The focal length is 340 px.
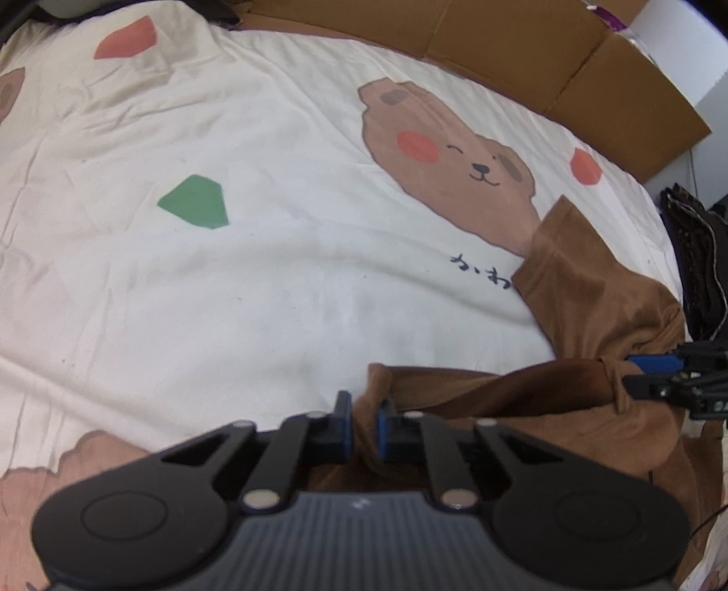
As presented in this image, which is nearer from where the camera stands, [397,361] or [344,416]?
[344,416]

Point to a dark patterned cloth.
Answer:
(696, 254)

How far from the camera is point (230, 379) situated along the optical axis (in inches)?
6.14

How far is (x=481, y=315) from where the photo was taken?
0.682 feet

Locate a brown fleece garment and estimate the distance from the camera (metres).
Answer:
(591, 282), 0.219 metres

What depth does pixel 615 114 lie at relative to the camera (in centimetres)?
34.0

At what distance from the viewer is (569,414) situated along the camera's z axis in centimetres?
17.4

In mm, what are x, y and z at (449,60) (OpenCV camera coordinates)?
(132, -391, 379)

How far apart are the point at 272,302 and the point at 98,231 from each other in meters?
0.13

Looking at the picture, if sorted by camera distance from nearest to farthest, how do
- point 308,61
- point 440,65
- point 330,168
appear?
point 330,168 < point 308,61 < point 440,65

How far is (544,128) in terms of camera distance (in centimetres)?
35.7

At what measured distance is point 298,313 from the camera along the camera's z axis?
177mm

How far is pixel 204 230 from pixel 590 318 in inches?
10.70

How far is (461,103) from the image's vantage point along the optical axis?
0.31 m

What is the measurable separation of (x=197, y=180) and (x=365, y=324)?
0.470 ft

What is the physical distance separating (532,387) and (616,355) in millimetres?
109

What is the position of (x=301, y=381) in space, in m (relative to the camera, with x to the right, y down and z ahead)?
(-0.029, 0.028, 0.165)

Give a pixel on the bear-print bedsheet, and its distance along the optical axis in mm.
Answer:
[272, 282], 179 mm

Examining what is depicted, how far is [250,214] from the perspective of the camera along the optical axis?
0.19 meters

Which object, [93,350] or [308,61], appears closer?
[93,350]
